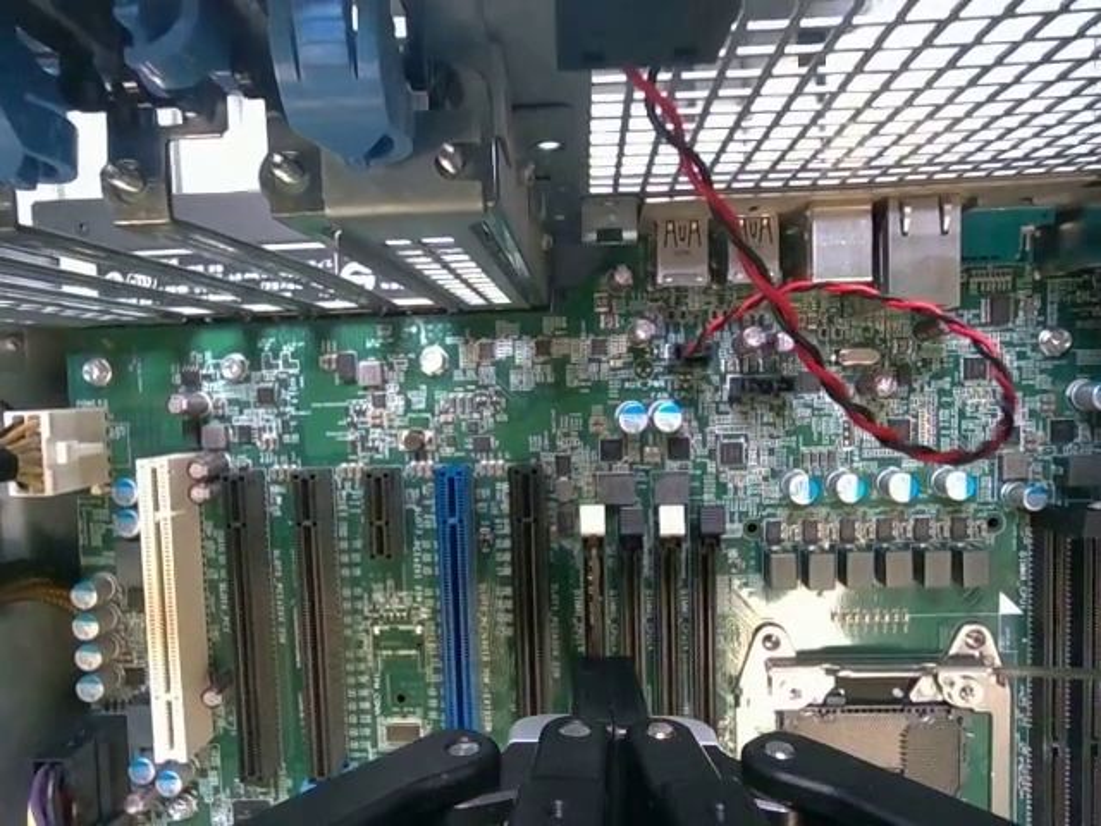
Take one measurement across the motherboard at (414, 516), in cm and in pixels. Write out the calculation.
Physical size ~ 27.7 cm
Edges: (80, 517), (1036, 515)
Size in pixels = sqrt((1036 - 80)**2 + (517 - 515)**2) = 956 px
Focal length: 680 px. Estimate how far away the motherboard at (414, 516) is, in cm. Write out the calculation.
Depth = focal length * physical size / size in pixels = 680 * 27.7 / 956 = 19.7 cm
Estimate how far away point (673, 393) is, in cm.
19.1
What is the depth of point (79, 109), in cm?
7.9
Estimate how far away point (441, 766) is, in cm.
8.7
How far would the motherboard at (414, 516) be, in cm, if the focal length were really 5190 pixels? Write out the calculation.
Depth = focal length * physical size / size in pixels = 5190 * 27.7 / 956 = 150.4 cm
